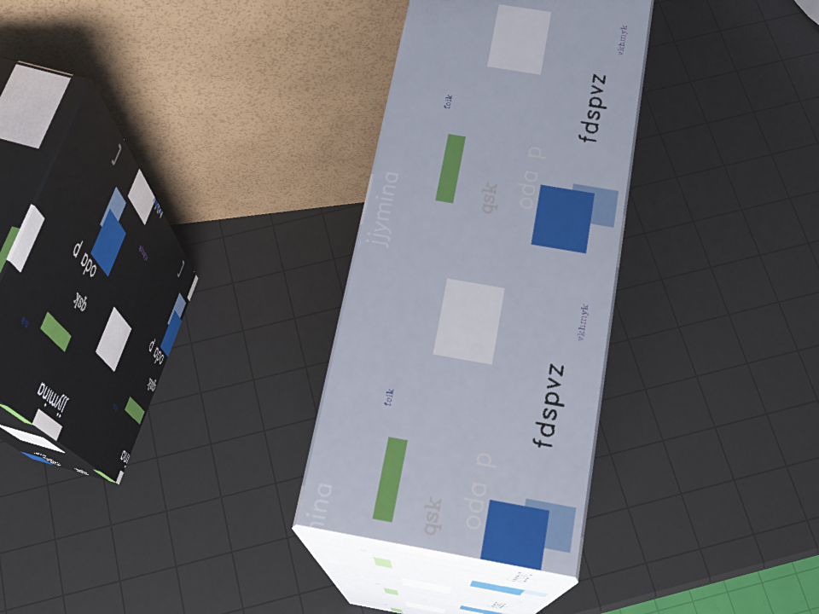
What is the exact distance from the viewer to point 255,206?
19.28 inches

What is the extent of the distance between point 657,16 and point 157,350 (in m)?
0.292

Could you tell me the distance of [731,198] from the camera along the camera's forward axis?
498mm

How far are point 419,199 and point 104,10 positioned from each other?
5.64 inches

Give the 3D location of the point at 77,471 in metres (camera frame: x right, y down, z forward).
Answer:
(-0.140, 0.069, 0.453)

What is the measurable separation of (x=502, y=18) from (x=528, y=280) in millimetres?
75

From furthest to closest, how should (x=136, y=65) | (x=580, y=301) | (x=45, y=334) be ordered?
(x=136, y=65) → (x=45, y=334) → (x=580, y=301)

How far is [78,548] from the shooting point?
44.7cm

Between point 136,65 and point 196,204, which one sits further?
point 196,204

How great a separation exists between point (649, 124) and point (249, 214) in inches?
7.65

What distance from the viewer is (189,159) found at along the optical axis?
0.442m

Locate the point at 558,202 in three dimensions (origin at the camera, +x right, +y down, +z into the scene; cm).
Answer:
(3.7, -2.6, 26.7)

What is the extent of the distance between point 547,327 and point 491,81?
0.226 feet

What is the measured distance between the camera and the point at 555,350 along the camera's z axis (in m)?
0.254

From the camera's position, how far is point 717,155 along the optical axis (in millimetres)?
506

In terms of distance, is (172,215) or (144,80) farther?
(172,215)

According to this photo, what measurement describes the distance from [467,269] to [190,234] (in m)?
0.261

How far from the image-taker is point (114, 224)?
1.235ft

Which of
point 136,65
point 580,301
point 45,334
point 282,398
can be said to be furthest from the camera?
point 282,398

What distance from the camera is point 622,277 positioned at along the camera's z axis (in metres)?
0.485

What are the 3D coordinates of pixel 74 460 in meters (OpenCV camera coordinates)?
(-0.131, 0.060, 0.419)

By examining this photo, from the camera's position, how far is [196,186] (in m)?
0.464

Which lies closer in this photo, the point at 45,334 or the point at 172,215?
the point at 45,334
